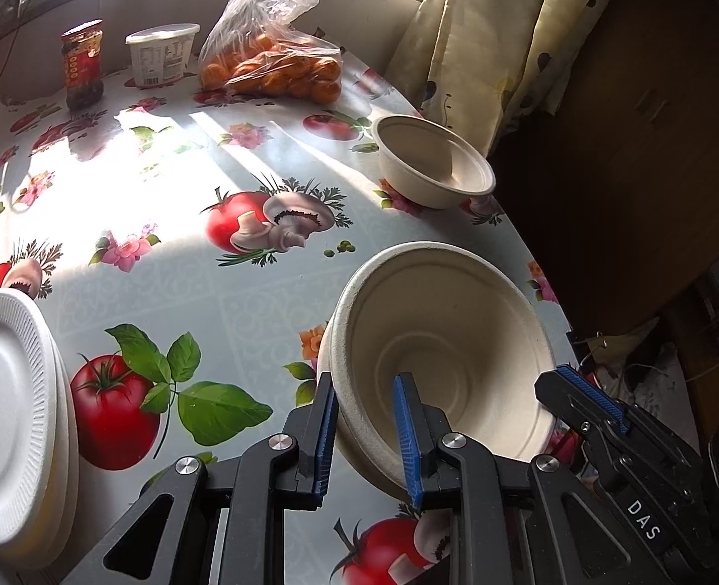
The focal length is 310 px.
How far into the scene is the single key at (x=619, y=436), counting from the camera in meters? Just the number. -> no single key visible
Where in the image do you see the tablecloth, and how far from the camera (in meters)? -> (x=174, y=287), 0.176 m
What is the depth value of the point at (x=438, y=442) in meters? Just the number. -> 0.077
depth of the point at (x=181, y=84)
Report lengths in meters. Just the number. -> 0.326
